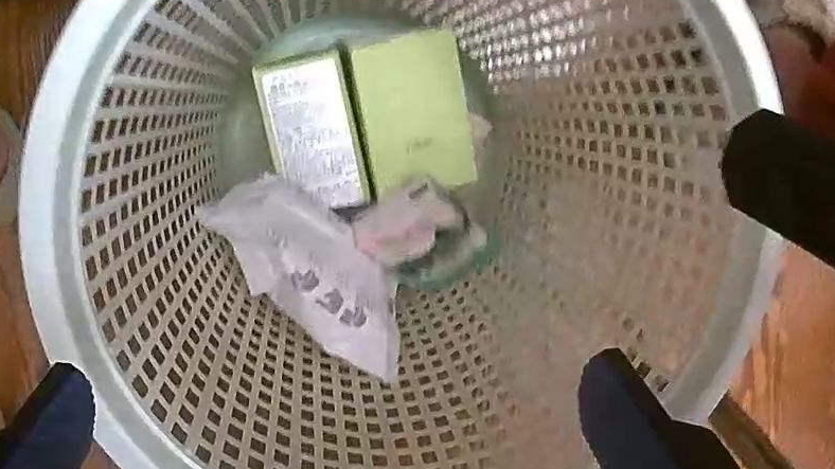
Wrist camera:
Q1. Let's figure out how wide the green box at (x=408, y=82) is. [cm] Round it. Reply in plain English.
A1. Width-wise, the green box at (x=408, y=82) comes in at 6 cm.

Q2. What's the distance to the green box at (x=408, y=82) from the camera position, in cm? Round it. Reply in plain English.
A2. Measured from the camera, the green box at (x=408, y=82) is 33 cm away.

